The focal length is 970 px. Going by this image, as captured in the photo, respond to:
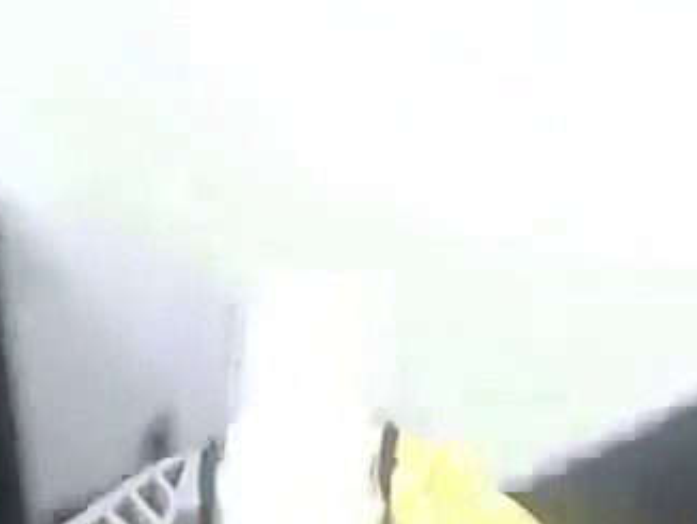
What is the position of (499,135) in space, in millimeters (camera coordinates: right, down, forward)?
(146, -122, 945)

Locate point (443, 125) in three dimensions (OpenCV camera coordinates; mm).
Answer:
(96, -139, 991)

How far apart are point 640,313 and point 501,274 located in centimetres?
15.6

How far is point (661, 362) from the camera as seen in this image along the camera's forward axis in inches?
34.97

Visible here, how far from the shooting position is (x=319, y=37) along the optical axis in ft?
3.56

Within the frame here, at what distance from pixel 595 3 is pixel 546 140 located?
0.441 ft

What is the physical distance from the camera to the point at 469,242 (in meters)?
1.01

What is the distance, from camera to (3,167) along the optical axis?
1652mm

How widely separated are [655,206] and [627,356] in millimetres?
152

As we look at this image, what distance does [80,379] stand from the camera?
6.011ft

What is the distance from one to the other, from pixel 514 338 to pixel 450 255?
11.2cm

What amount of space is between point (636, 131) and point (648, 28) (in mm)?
87

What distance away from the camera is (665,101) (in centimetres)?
80.5

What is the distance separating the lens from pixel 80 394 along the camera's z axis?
1848 mm

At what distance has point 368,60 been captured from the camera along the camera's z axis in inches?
40.94

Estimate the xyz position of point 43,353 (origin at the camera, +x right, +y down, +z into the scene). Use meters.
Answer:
(-0.582, 0.176, 1.849)

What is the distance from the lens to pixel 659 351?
0.89 m

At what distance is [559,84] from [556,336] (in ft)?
0.82
